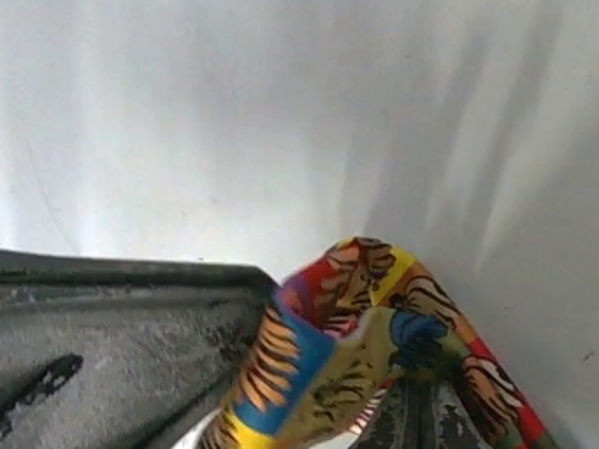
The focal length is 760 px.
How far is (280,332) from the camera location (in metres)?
0.13

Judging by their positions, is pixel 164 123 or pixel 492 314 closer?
pixel 492 314

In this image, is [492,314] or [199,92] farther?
[199,92]

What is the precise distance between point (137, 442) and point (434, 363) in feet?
0.19

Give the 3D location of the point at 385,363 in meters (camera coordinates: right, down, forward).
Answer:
(0.016, 0.026, 0.139)

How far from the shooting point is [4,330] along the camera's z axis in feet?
0.43

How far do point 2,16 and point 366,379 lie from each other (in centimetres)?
21.9

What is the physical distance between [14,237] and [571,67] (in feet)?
0.88

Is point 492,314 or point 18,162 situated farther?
point 18,162

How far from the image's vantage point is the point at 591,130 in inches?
4.51

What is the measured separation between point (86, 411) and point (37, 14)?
0.563ft

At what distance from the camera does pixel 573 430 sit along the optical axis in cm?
12.6

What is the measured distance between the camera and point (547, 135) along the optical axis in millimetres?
121

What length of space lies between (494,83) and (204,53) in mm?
90

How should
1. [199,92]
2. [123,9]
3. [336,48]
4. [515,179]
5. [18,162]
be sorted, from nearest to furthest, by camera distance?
[515,179] → [336,48] → [199,92] → [123,9] → [18,162]

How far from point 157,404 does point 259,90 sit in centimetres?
7.7

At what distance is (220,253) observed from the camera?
208 mm

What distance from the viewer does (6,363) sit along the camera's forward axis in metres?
0.13

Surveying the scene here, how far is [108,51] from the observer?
236 mm

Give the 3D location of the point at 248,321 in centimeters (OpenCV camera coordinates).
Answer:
(-0.9, 1.7, 13.6)

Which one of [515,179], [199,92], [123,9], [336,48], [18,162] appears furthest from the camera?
[18,162]

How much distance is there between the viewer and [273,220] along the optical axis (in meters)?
0.19

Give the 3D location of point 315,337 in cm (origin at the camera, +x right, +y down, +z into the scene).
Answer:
(0.3, 1.9, 12.6)
